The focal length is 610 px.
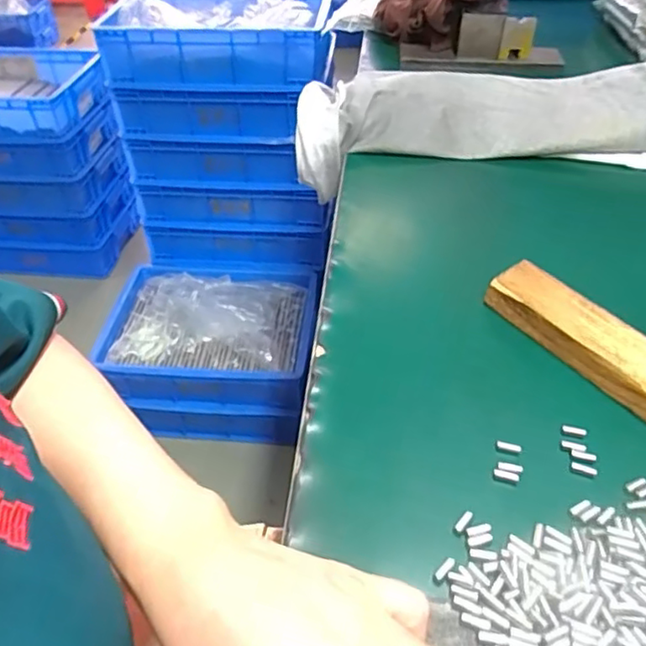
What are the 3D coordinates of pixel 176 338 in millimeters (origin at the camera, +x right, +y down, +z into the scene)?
(-277, 24, 1164)

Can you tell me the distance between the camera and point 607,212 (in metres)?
0.615

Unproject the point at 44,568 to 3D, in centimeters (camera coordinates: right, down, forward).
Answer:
(-8.9, 7.7, 20.4)

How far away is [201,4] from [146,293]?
581 millimetres

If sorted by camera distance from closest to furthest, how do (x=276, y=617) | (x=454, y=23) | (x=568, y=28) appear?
(x=276, y=617) < (x=454, y=23) < (x=568, y=28)

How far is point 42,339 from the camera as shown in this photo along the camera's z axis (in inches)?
12.80

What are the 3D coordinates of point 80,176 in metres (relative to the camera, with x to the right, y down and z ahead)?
(-0.564, -0.344, 1.388)

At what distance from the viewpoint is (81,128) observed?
1332mm

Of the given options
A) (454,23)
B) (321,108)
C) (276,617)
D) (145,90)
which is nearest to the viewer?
(276,617)

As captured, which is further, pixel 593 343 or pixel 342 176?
pixel 342 176

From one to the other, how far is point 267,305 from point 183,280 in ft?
0.619

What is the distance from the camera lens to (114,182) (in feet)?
5.083

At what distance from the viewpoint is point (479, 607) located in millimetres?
297

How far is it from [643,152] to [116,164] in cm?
129.9

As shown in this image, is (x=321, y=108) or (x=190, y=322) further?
(x=190, y=322)

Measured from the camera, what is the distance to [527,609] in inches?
11.55

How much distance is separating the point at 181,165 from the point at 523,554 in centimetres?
100.4

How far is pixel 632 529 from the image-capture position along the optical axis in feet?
1.048

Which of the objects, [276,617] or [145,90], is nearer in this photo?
[276,617]

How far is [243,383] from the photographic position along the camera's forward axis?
3.650ft

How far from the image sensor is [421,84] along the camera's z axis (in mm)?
651

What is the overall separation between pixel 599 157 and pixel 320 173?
0.904ft

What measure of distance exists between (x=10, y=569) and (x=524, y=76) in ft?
2.357
